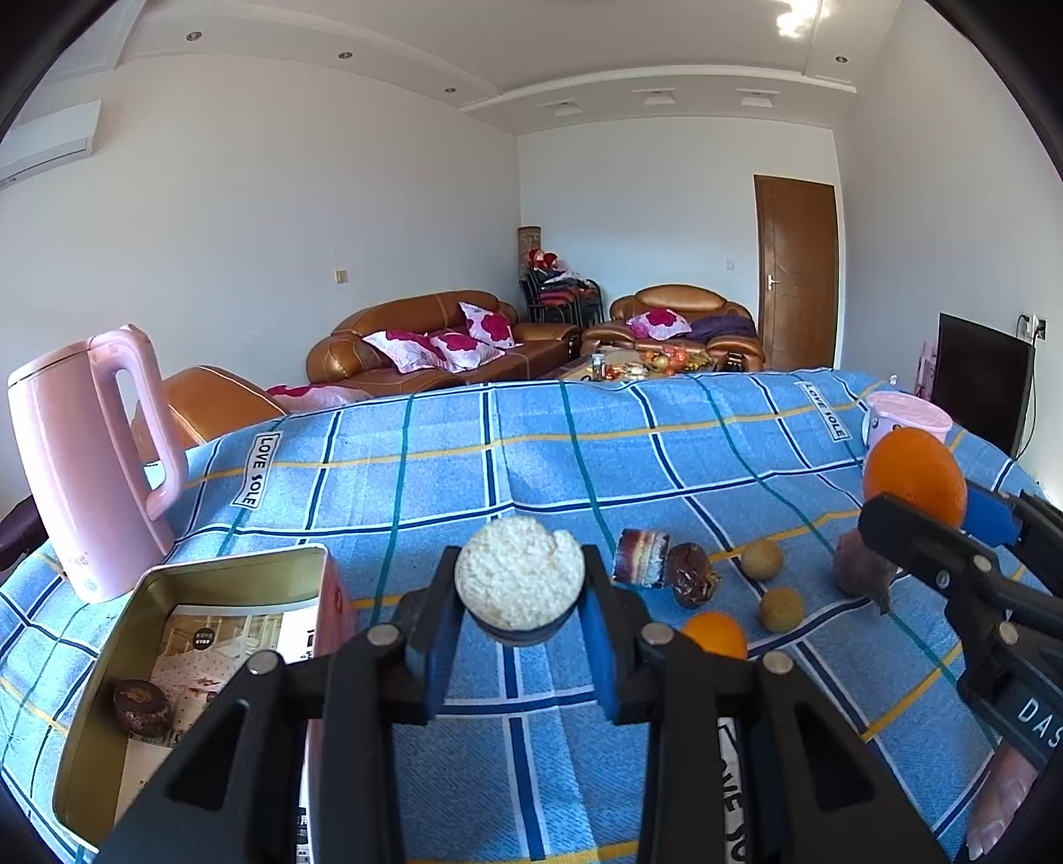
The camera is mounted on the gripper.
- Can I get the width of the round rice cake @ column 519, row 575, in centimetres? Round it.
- Looks like 3 centimetres.
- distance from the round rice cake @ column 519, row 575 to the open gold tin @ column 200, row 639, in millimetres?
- approx 239 millimetres
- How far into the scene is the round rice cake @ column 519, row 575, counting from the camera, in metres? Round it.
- Close to 0.10 metres.
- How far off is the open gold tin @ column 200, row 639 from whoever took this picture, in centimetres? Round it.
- Somewhere near 18 centimetres.
